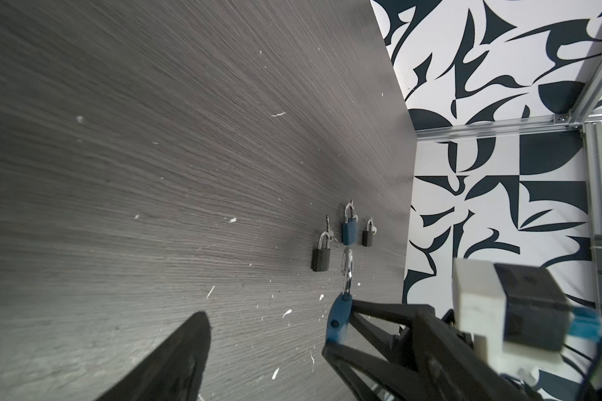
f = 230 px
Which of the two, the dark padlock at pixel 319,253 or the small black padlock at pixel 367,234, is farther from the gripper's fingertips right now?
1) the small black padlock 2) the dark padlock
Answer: 1) the small black padlock
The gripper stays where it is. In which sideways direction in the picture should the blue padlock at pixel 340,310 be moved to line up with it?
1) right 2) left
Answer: 2) left
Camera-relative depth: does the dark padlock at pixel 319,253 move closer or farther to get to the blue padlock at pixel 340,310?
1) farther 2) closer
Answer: 2) closer
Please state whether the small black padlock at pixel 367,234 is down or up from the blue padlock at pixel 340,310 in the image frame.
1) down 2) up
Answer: 2) up
